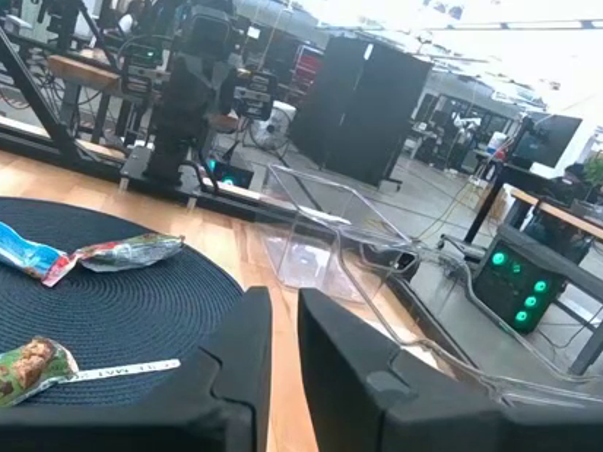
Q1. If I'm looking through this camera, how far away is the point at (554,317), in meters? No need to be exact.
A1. 3.9

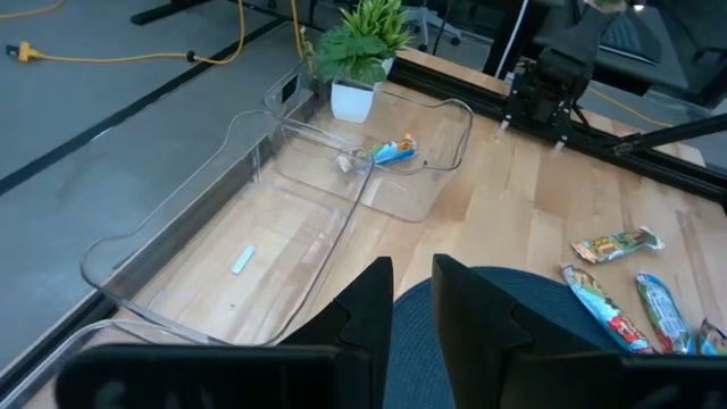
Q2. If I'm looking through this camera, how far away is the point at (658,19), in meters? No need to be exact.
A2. 1.1

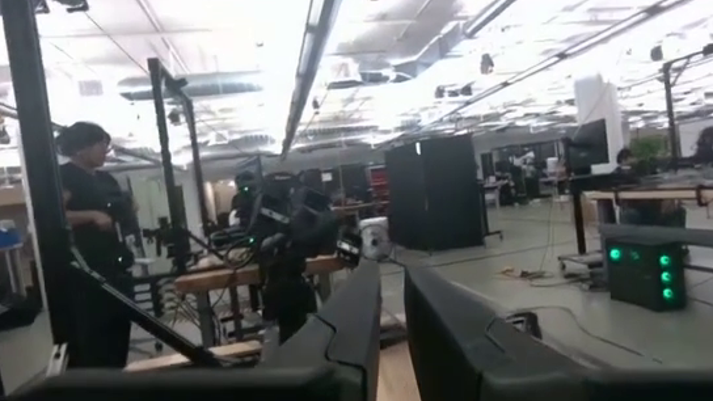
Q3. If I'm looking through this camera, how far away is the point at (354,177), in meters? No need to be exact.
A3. 5.6

